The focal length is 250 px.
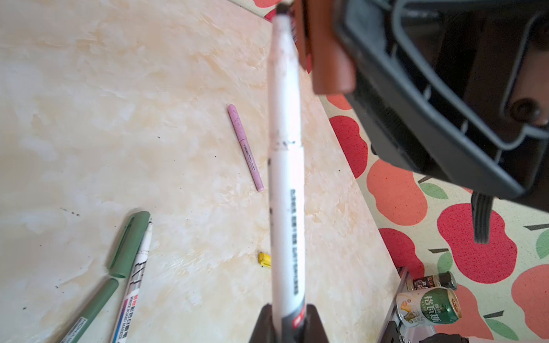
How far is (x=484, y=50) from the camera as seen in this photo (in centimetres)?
8.0

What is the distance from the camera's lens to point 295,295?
0.074m

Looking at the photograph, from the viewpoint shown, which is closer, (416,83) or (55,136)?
(416,83)

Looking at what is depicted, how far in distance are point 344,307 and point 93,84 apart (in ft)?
1.519

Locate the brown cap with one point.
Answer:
(322, 28)

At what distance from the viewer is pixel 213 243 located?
30.6 cm

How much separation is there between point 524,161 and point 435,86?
0.138ft

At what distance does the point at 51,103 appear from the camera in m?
0.247

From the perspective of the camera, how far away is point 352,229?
0.556 meters

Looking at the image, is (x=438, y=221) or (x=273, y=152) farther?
(x=438, y=221)

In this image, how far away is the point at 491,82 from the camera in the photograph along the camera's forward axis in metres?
0.078

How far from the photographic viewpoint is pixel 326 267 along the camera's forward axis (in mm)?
440

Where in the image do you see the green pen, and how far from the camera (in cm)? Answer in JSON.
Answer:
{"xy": [67, 342], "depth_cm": 18.7}

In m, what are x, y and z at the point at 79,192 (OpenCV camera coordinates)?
(-0.172, 0.017, 0.235)

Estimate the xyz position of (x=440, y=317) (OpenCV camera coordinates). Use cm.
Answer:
(33.7, 27.5, 49.5)

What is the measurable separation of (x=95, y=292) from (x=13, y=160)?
11.7cm

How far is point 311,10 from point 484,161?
6.2 cm

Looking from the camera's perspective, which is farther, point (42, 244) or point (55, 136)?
point (55, 136)

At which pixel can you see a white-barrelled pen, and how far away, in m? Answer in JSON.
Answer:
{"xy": [284, 185], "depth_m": 0.068}

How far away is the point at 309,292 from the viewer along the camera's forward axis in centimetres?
38.7
